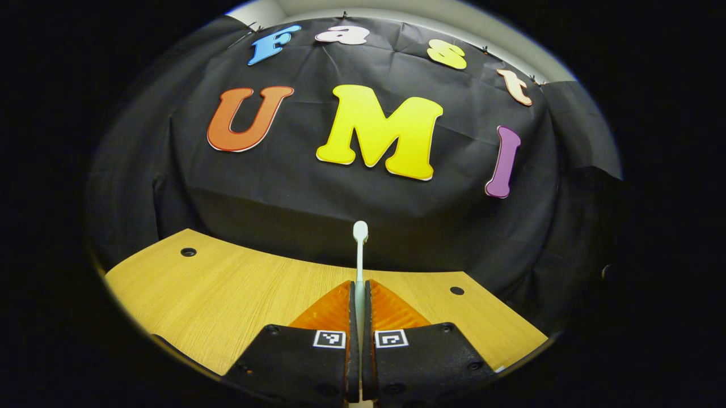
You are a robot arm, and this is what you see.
Looking at this photo, what's the depth of the black cloth wall at pixel (363,192) in centimeters? No need to be exact. Spell it out.

fifty centimetres

Estimate the camera's range to the spot at (437,165). Report lengths in centimeters. No need to be exact. Spell it out.

fifty-one centimetres

Assess if the wooden desktop at pixel (238,294) is at a larger distance from the camera than the spot at (236,229). Return a boolean.

false

Give me the depth of the spot at (270,247). Report lengths in centimeters. No need to be exact. Spell it out.

forty-eight centimetres

What's the range from the camera to the spot at (304,123) in centimeters? No need to be exact. Spell it out.

forty-six centimetres

At what distance from the camera does the spot at (317,146) appear in centimeters? No need to be exact. Spell it out.

forty-seven centimetres

